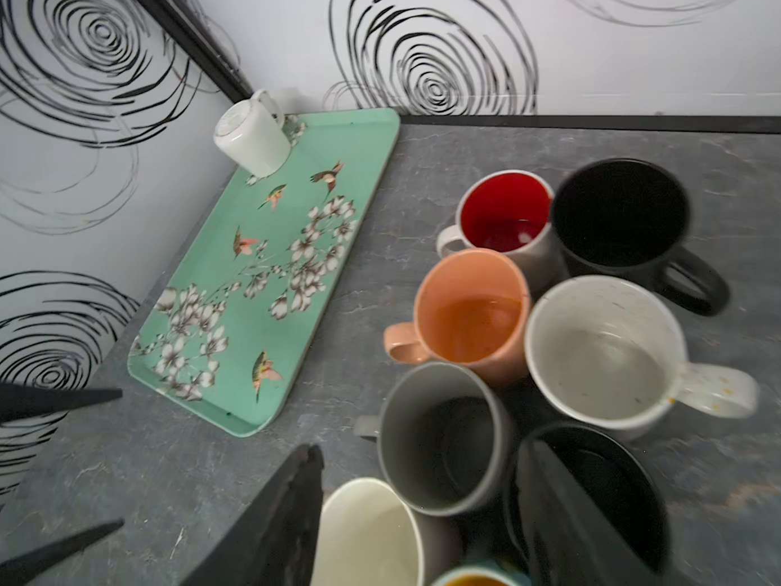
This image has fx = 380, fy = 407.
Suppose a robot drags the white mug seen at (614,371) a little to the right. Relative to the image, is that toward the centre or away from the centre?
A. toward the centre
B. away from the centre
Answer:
B.
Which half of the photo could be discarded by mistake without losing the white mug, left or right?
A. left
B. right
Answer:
A.
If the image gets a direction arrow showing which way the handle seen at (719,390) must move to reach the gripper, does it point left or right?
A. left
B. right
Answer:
A.
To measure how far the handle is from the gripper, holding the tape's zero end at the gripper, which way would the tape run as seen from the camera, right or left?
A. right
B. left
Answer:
A.
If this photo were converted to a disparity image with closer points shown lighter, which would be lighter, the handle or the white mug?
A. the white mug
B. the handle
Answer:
B.
